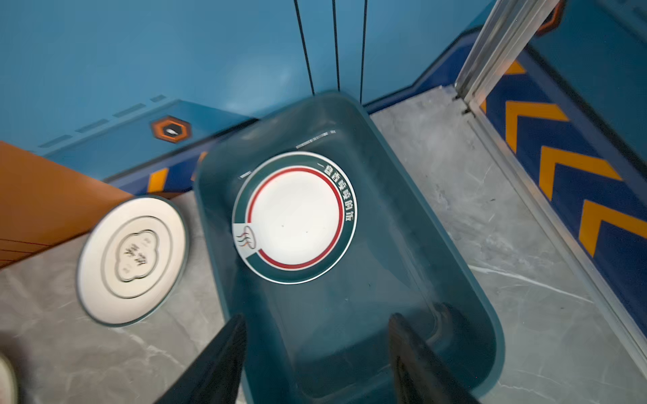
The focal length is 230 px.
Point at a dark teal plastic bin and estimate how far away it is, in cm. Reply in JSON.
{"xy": [317, 355], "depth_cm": 27.9}
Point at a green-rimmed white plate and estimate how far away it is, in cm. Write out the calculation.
Location: (295, 206)
Endpoints: (294, 152), (294, 283)
Apparent size = 283 - 152 = 131 px
Real size ≈ 18.0 cm
Depth = focal length · real size / apparent size = 230 · 18.0 / 131 = 31.6 cm
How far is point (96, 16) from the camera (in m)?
0.179
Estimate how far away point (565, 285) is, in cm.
27.2
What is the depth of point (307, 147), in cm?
36.4
